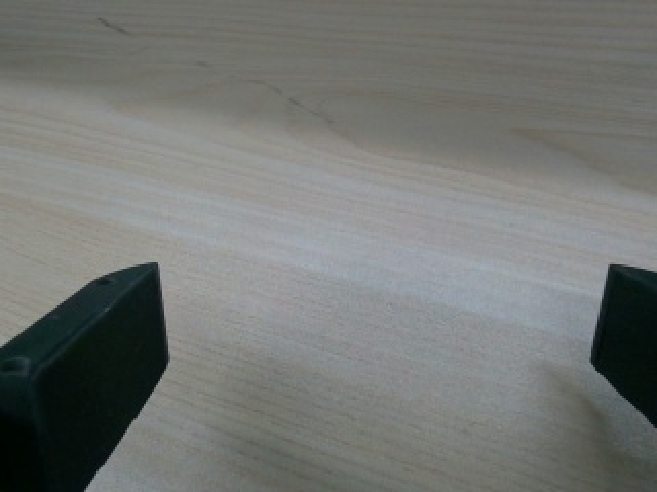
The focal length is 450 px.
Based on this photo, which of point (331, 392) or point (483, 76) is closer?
point (331, 392)

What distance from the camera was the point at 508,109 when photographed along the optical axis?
194 millimetres

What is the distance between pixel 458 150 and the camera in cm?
18.6

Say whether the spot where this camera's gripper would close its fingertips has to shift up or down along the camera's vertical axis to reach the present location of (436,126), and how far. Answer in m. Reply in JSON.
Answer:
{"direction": "up", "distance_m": 0.059}

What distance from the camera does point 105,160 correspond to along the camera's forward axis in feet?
0.717

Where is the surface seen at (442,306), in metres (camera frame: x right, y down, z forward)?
(0.039, 0.020, 0.150)

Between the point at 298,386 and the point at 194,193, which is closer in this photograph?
the point at 298,386

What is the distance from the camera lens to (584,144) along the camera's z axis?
0.177m

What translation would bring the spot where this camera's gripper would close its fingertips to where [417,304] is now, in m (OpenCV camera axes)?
(0.020, 0.014, 0.040)

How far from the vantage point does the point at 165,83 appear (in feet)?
0.807

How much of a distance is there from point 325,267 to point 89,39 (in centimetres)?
23.7

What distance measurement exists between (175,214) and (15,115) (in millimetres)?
137

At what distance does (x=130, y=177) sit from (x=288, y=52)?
10.9cm

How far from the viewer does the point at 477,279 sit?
0.153 m

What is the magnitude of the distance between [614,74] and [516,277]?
0.117 metres

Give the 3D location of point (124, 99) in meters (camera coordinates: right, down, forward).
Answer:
(-0.111, -0.080, 0.244)

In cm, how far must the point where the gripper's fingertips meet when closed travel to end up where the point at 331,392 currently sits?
5.1

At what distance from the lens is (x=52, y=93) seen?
10.14 inches

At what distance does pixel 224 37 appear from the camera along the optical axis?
26.2 centimetres

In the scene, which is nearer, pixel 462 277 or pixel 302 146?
pixel 462 277

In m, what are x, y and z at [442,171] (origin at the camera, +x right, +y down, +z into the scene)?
(0.047, -0.031, 0.181)

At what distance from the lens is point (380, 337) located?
148mm

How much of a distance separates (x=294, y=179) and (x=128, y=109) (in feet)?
0.365

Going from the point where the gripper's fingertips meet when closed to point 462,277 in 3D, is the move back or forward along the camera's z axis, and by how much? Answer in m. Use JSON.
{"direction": "forward", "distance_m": 0.042}

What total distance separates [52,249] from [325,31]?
0.178 m
